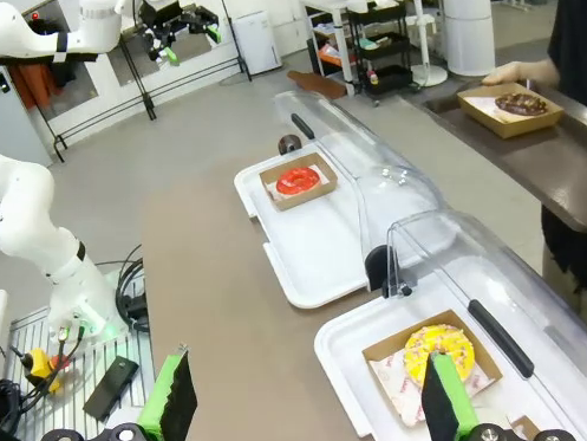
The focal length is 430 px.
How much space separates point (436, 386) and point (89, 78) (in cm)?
410.1

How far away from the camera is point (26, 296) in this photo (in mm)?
2104

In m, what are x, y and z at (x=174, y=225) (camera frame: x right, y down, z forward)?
(-0.265, 0.009, 0.938)

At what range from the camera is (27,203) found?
730mm

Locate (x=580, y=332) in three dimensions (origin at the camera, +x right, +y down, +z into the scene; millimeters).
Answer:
(390, 147, 482)

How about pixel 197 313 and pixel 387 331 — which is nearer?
pixel 387 331

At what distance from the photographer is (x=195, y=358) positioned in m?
0.646

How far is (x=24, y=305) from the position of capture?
2.033m

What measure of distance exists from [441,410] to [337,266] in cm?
60.8

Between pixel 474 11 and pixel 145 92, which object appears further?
pixel 145 92

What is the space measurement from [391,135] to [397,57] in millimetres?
845

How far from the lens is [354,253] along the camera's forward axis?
0.732m

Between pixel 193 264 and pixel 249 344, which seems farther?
pixel 193 264

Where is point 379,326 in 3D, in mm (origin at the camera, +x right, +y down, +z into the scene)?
(125, 152, 603)

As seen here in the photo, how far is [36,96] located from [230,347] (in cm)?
355.8

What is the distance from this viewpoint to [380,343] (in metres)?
0.555

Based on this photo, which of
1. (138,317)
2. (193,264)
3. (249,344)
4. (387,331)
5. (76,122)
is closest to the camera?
(387,331)

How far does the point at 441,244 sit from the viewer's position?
0.654 meters

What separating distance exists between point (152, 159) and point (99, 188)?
0.438 meters

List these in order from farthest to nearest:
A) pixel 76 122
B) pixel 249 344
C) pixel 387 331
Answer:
pixel 76 122
pixel 249 344
pixel 387 331

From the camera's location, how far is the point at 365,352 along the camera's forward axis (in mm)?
548

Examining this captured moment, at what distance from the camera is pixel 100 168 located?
310.4cm

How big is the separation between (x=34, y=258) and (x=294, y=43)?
12.637 ft
